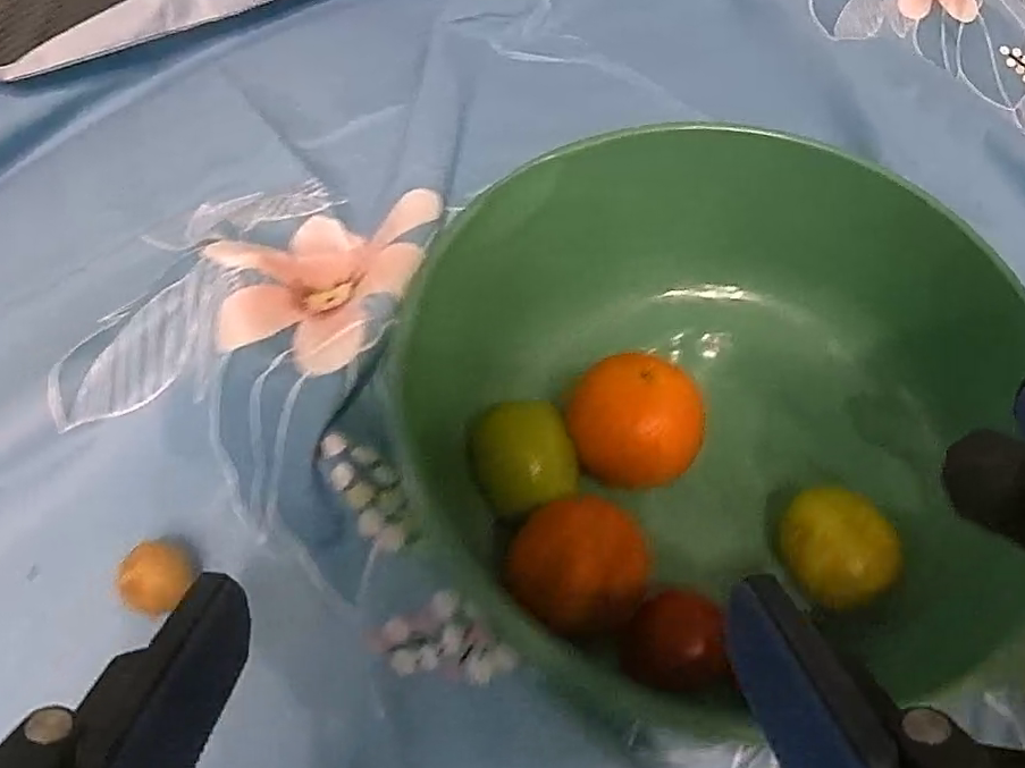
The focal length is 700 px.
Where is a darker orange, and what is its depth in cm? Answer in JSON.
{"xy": [578, 565], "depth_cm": 18.8}
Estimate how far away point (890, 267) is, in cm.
22.8
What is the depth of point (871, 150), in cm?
35.0
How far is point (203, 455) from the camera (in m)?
0.246
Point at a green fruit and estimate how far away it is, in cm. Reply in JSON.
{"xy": [521, 457], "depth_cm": 21.6}
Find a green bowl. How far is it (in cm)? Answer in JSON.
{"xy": [731, 247], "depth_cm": 25.8}
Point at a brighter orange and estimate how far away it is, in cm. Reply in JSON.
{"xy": [635, 420], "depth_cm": 21.2}
